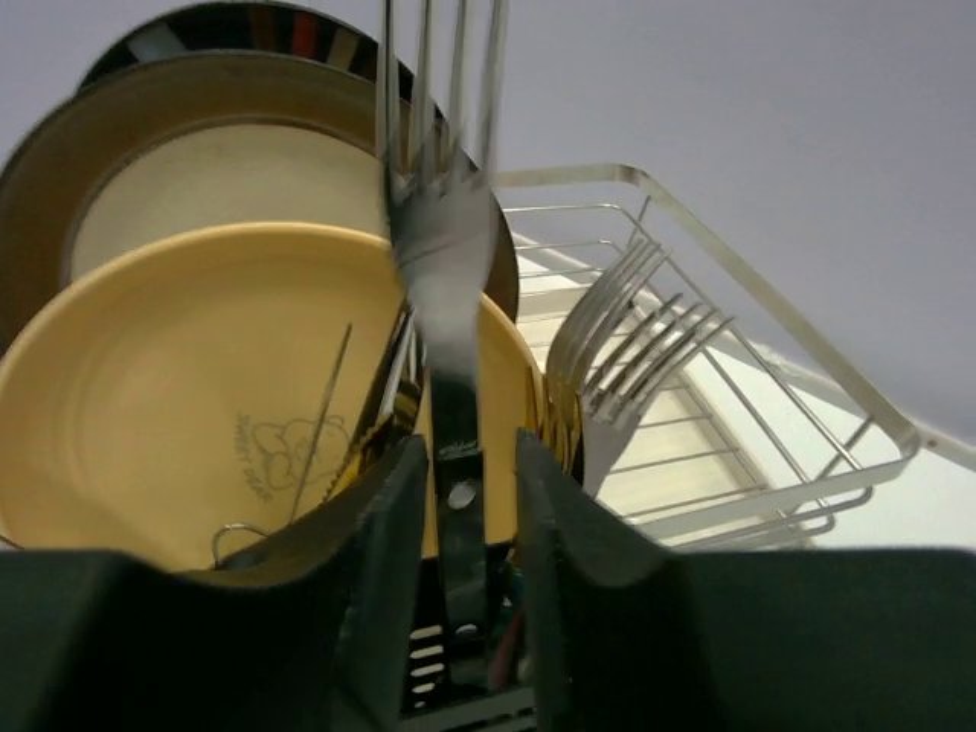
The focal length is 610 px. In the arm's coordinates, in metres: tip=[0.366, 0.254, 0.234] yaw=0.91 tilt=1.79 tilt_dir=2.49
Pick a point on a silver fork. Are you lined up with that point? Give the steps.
Silver fork: at (443, 237)
Spot straight below the gripper: (469, 448)
Offset right in the image ≈ -0.008 m
Offset up in the image ≈ 0.007 m
Image right, in the arm's axes = (cos(yaw), sin(yaw)) = (cos(0.91), sin(0.91)) = (0.614, 0.790)
Image up, in the arm's axes = (-sin(yaw), cos(yaw)) = (-0.790, 0.614)
Move = offset right * image right + offset up * image up = -0.008 * (0.614, 0.790) + 0.007 * (-0.790, 0.614) = (-0.010, -0.002) m
Target = tip + move = (0.366, 0.254) + (-0.010, -0.002) = (0.356, 0.252) m
Distance to move = sqrt((-0.010)^2 + (-0.002)^2) = 0.010 m
Lined up (within 0.02 m)? 0.010 < 0.02, so yes
